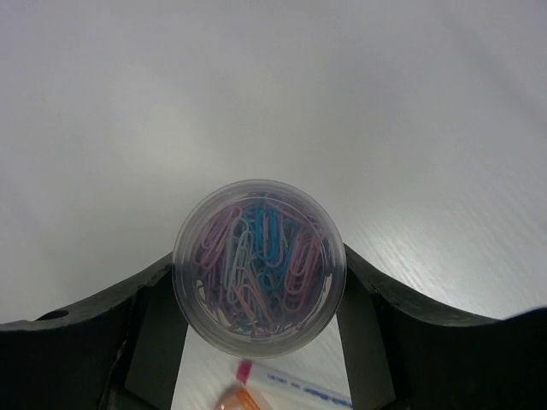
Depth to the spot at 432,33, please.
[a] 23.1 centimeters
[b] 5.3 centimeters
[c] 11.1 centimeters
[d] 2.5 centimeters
[a]
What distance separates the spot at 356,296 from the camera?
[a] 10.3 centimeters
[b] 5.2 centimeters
[a]
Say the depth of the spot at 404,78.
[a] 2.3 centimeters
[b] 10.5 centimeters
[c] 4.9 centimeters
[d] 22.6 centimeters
[d]
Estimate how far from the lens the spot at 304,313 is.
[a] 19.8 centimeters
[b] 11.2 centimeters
[b]
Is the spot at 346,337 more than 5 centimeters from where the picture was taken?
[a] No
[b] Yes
[b]
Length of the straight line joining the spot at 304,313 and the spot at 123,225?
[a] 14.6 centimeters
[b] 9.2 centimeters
[a]
